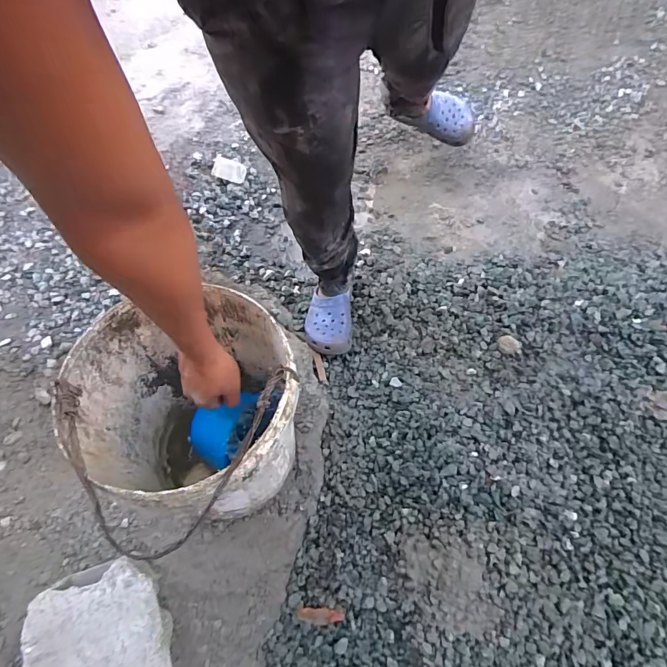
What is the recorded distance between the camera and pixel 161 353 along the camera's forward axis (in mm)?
699

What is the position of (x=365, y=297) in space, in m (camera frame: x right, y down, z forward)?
(0.088, -0.098, 1.112)

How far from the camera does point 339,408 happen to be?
94.3cm

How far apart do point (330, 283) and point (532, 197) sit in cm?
72.5

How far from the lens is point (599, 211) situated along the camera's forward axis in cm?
122.3

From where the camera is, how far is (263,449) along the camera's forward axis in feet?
1.649

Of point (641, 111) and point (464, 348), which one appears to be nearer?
point (464, 348)

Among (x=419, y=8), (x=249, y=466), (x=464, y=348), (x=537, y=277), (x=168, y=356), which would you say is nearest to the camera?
(x=249, y=466)

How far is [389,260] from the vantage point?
1175mm

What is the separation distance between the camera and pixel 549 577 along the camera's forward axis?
0.750 meters

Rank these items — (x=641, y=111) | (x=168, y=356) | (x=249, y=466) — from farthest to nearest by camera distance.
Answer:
(x=641, y=111), (x=168, y=356), (x=249, y=466)

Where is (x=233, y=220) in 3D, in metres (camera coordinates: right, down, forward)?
(-0.300, -0.341, 1.224)

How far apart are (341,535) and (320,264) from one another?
0.567 m

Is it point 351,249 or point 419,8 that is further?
point 351,249

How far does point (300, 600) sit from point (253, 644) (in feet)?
0.339

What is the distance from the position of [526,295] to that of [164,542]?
0.971 meters

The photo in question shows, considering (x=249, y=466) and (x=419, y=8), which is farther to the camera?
(x=419, y=8)

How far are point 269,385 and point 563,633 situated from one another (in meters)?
0.676

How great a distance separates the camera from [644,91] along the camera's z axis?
1376mm

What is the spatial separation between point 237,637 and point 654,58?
209.2cm

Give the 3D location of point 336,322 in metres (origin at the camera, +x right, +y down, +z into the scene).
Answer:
(0.008, -0.028, 1.018)

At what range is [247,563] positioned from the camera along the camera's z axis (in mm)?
758

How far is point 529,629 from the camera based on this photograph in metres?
0.698
